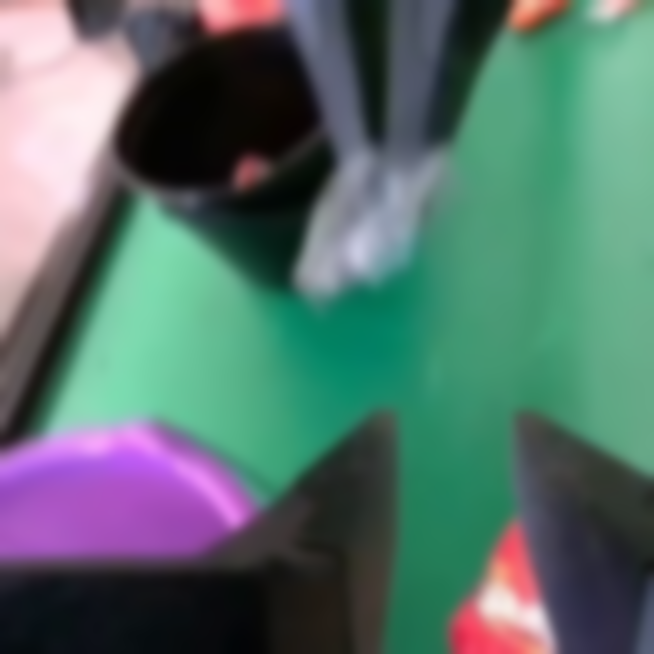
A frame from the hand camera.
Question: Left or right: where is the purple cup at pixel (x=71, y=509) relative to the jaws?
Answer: left

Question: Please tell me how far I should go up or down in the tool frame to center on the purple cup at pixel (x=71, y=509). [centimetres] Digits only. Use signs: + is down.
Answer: 9.0

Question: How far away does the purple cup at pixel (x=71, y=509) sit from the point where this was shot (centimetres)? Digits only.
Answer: 23.3

